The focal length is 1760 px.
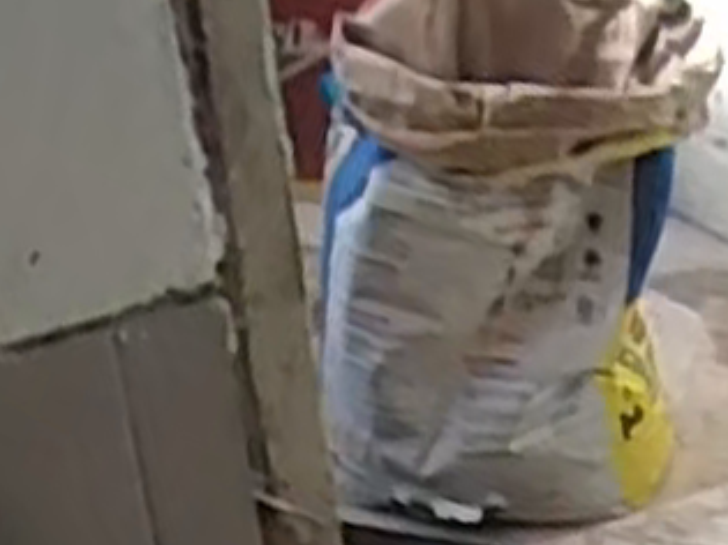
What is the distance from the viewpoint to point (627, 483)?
4.328ft

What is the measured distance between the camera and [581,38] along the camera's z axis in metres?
1.269

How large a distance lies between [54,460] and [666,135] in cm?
43.9

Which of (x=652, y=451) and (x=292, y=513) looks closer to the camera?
(x=292, y=513)

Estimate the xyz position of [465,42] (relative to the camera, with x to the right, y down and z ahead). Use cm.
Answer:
(7.4, -17.0, 129.7)

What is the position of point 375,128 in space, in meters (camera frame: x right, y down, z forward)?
(0.008, -0.099, 1.212)

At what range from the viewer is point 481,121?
1.123m

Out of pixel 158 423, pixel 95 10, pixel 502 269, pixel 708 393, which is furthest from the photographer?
pixel 708 393

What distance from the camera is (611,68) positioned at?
4.144 ft

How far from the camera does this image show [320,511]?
3.543 ft

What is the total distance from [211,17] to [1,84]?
0.361 feet

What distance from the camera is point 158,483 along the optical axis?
1024 millimetres

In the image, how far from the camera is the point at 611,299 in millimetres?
1250

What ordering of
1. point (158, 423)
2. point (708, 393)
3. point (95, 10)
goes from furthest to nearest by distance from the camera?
1. point (708, 393)
2. point (158, 423)
3. point (95, 10)

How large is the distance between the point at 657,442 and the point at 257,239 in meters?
0.474

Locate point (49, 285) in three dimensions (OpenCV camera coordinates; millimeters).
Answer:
(-162, 6, 952)

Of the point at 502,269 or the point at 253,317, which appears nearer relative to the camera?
the point at 253,317

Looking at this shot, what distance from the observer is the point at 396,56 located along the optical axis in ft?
3.916

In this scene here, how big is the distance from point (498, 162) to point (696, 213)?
681mm

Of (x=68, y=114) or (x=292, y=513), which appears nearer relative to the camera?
(x=68, y=114)

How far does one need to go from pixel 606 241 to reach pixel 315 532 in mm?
303

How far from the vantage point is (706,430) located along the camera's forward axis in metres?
1.444

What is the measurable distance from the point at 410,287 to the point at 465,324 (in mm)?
48
